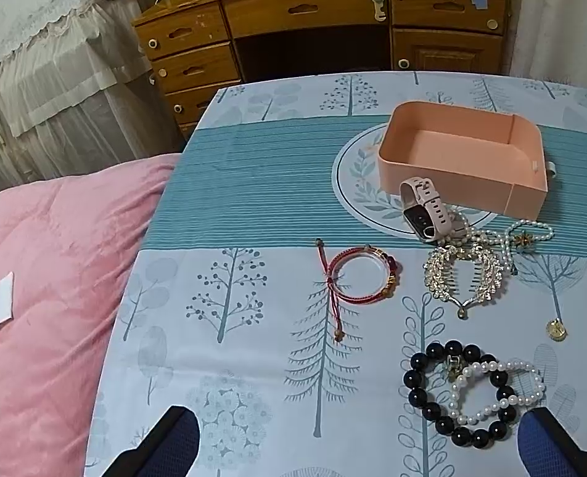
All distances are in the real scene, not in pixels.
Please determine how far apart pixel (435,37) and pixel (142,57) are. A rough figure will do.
41 inches

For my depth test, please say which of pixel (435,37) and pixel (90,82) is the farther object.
pixel (90,82)

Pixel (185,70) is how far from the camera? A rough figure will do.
49 inches

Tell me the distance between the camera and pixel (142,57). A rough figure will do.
50 inches

